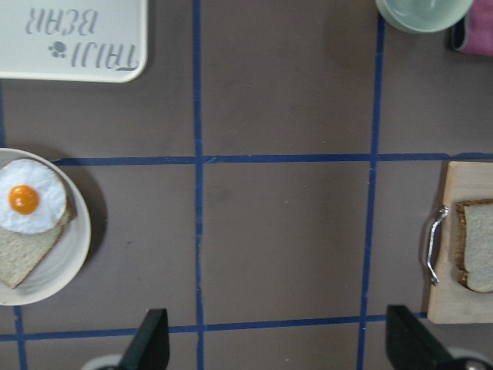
The straight-line distance between the gripper tips and the plate at x=60, y=265 is 40.3 centimetres.
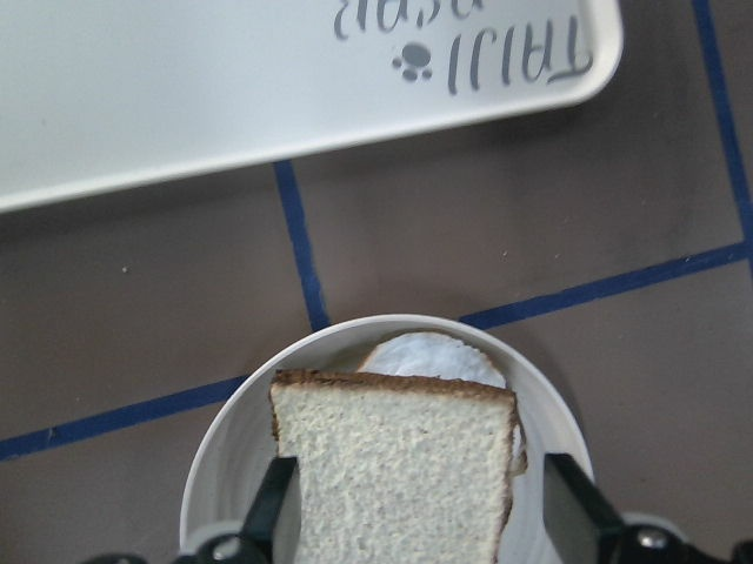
The straight-line distance between the gripper tips and the plate at x=237, y=451 is 13.0 centimetres.
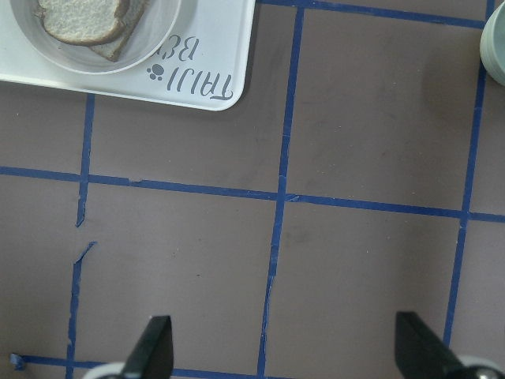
The straight-line distance between the gripper tips and the bread at x=88, y=23 is 39.8 centimetres.
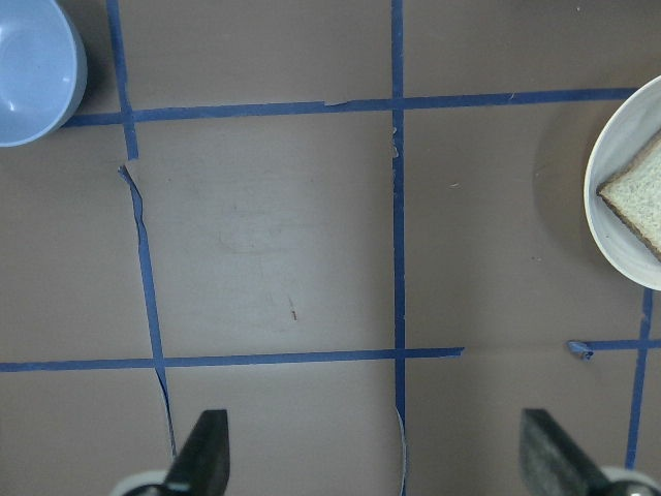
The straight-line distance between the gripper tips and the bread at x=632, y=191 is 37.5 centimetres.
